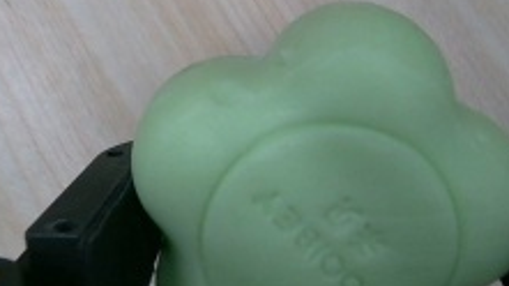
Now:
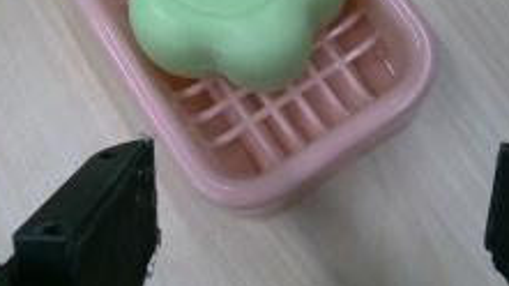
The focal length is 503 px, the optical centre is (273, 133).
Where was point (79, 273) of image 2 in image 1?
on the gripper
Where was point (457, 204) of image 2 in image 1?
out of view
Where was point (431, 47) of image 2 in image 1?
out of view
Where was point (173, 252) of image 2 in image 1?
out of view
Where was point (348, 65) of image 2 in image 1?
out of view
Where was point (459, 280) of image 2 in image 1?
out of view
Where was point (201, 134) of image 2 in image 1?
out of view
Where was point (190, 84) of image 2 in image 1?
out of view
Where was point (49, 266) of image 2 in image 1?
on the gripper
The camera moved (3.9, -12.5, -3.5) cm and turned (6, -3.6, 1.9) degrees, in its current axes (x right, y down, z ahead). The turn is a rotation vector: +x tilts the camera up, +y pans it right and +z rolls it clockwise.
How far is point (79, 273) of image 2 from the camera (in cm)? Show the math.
Match in image 1: it moves with the camera, so can't triangulate
Depth by eye: about 6.5 cm
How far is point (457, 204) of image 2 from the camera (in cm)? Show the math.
Match in image 1: out of view, so can't triangulate
Depth by eye: about 16.9 cm
